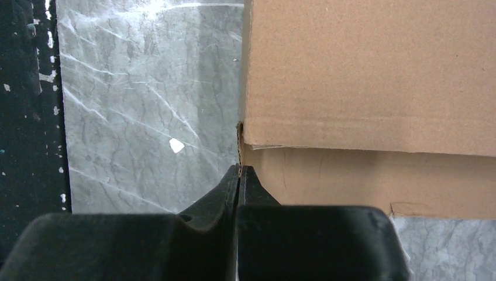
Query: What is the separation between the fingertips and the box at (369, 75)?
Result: 8.3 cm
